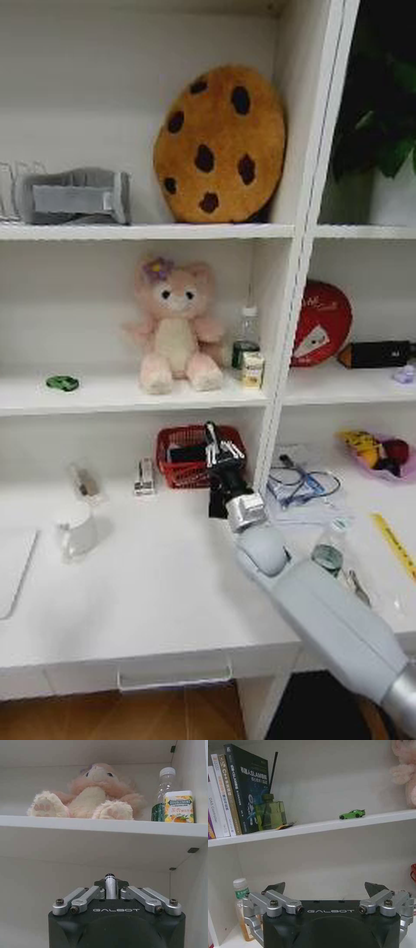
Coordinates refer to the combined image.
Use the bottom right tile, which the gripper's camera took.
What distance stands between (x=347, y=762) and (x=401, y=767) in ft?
0.65

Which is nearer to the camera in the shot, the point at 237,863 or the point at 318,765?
the point at 318,765

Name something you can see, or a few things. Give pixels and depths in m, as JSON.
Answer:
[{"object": "small green car", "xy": [352, 814], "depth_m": 0.523}]

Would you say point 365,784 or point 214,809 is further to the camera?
point 365,784

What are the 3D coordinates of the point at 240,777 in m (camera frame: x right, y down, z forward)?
(-0.215, -0.201, 0.516)

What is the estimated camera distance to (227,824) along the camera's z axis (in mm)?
534

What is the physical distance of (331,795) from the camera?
0.67m

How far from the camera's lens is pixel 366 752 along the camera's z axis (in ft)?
2.08

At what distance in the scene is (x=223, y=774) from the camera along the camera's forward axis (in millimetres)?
505

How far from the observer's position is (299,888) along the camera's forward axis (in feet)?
2.49

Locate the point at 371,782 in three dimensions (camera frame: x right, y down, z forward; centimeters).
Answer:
(22.9, -23.9, 65.3)

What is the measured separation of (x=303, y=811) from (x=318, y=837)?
11.9 centimetres

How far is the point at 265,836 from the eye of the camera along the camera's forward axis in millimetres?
473

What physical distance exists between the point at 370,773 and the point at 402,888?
49.3 cm

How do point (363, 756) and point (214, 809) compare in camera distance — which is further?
point (363, 756)

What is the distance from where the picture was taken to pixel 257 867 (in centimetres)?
75.3

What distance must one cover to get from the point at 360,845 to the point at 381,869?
0.14m

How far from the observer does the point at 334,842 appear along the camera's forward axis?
70.7 cm
